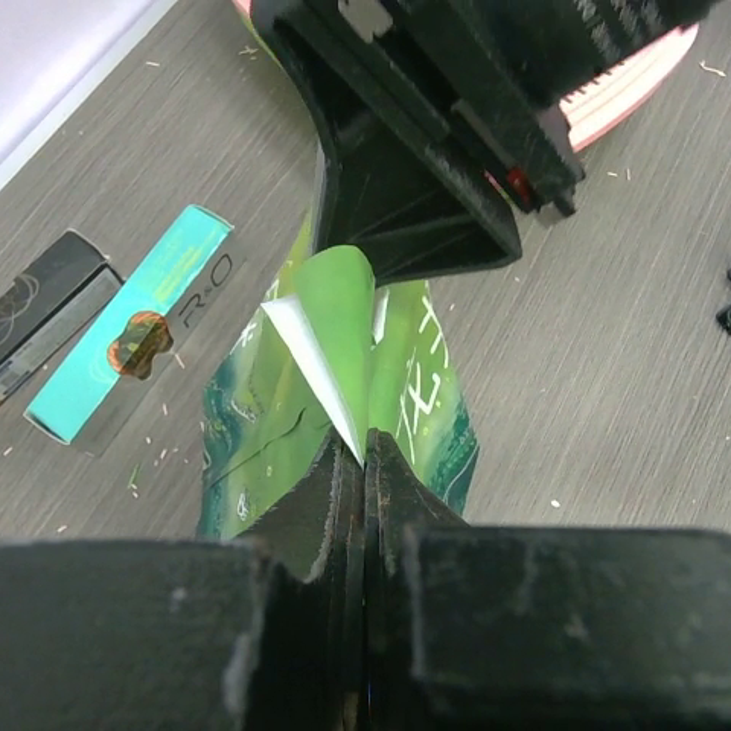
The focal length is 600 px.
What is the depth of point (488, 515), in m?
0.41
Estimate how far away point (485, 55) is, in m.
0.12
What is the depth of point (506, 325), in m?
0.46
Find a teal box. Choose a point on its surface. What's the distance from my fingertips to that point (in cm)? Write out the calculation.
Where the fingertips would meet: at (362, 442), depth ~ 14.9 cm
Teal box: at (89, 399), depth ~ 39.1 cm
Forward = object depth - fingertip depth = 39.1 - 14.9 = 24.2 cm
Right of the fingertips ~ -18.5 cm
Down from the fingertips ~ 0.2 cm
Distance = sqrt(forward**2 + right**2 + down**2) = sqrt(24.2**2 + (-18.5)**2 + 0.2**2) = 30.5 cm
